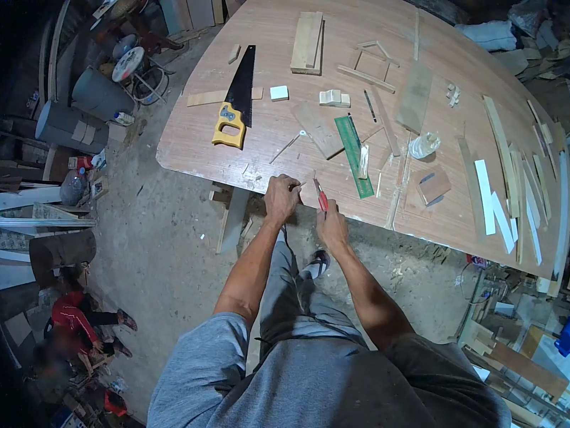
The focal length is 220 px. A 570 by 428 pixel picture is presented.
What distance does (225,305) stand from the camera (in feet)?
1.11

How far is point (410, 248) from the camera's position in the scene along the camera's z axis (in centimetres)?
133.0

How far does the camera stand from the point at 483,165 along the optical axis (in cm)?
54.3

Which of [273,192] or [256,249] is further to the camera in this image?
[273,192]

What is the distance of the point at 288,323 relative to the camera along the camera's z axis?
587 millimetres

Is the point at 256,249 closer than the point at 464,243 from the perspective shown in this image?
Yes

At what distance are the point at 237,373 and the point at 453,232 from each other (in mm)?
751

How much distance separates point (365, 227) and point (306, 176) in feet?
2.82

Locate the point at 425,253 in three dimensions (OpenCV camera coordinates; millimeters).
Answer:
(994, 285, 1320)

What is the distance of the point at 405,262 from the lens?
1.33m

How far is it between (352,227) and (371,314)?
38.69 inches

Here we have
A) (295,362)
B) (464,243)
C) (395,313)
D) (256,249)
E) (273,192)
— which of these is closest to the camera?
(295,362)

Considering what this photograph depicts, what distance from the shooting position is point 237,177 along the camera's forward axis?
0.62 meters

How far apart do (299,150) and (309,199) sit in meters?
0.15

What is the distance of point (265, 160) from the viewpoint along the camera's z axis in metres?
0.61

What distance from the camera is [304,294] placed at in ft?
3.57

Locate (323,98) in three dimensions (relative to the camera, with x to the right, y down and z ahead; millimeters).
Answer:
(106, -348, 590)

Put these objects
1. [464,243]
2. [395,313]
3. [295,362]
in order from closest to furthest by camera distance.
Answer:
[295,362] < [395,313] < [464,243]

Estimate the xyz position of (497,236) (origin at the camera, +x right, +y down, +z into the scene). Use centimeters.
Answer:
(83.4, 8.4, 56.0)

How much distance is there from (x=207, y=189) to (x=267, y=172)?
0.91 metres

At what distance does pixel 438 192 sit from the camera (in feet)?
1.89

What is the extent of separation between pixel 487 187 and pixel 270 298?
0.91m

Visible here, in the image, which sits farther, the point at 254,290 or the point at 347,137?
the point at 347,137
